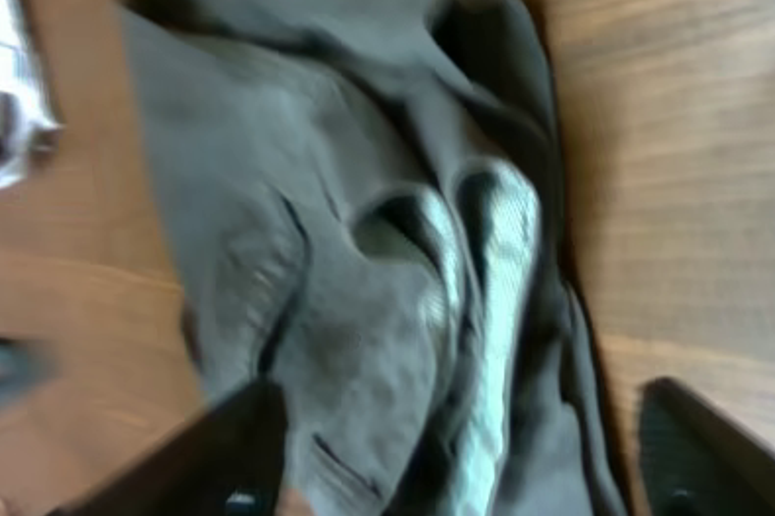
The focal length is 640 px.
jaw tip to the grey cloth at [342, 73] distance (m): 0.162
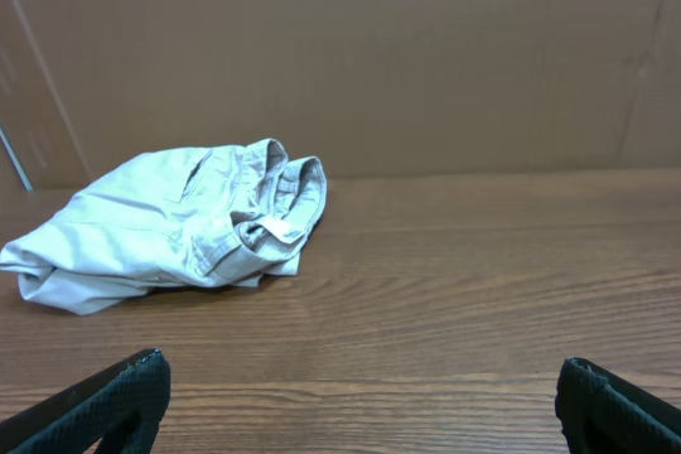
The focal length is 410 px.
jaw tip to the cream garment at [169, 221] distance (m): 0.383
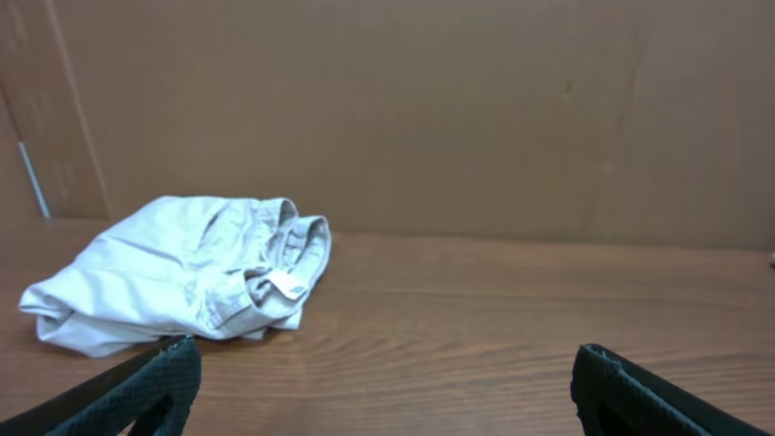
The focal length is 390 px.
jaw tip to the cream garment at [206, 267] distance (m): 0.430
